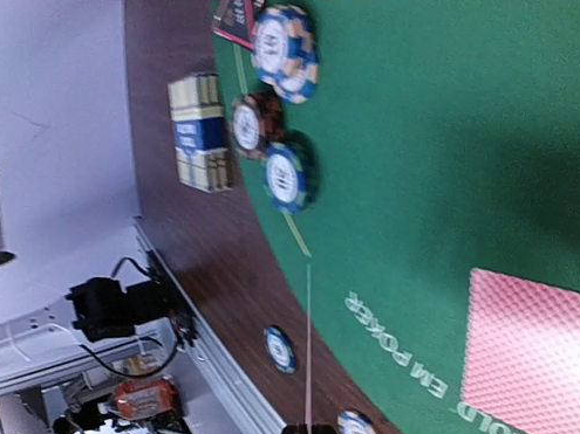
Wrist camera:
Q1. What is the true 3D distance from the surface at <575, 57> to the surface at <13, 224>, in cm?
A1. 78.8 centimeters.

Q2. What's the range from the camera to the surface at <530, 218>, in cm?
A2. 11.2 centimeters.

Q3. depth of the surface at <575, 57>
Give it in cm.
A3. 8.6 centimeters.

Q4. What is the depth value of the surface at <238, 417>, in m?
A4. 0.444 meters.

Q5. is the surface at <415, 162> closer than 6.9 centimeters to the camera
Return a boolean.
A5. False

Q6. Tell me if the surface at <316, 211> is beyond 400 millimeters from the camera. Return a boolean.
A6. False

